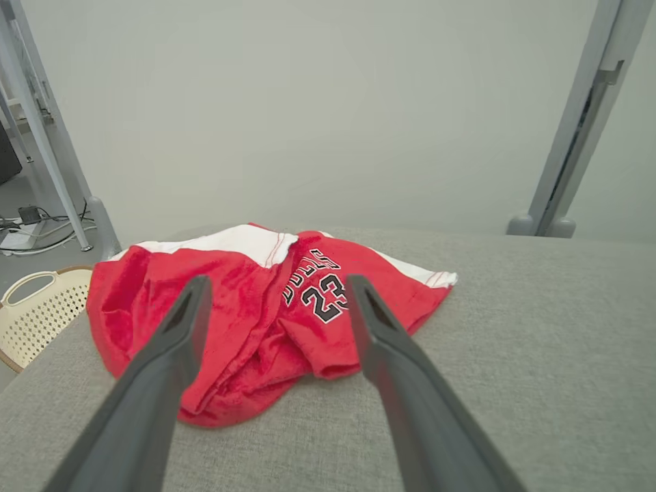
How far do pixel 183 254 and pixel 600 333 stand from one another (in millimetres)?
303

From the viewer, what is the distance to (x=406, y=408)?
2.65 inches

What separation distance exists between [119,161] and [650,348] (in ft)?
2.92

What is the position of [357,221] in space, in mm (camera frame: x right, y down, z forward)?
(62, -53, 750)

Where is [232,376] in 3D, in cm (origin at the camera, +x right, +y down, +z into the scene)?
(-5.6, 7.7, 19.0)

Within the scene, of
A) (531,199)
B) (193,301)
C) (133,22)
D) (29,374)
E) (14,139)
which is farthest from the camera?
(14,139)

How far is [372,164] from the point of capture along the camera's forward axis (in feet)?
2.23

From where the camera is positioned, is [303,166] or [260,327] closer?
[260,327]

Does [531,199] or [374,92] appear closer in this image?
[374,92]

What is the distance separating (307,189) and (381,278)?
482mm

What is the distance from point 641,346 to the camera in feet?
0.78

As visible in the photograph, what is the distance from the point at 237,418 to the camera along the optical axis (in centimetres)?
18.3

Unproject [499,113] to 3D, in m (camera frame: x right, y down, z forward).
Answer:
(0.288, -0.225, 0.610)

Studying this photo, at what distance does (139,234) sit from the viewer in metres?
0.83

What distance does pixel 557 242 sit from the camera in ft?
1.24

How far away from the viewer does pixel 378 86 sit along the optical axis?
1.982 feet

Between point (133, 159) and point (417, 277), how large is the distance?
2.328 feet

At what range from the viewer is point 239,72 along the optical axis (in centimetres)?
60.9

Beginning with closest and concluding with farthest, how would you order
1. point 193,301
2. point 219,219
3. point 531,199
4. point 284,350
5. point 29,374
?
1. point 193,301
2. point 284,350
3. point 29,374
4. point 531,199
5. point 219,219

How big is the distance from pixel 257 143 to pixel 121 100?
0.30 metres

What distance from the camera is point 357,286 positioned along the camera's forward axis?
0.10m

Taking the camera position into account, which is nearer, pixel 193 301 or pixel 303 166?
pixel 193 301

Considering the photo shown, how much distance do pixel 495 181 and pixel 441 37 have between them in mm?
274
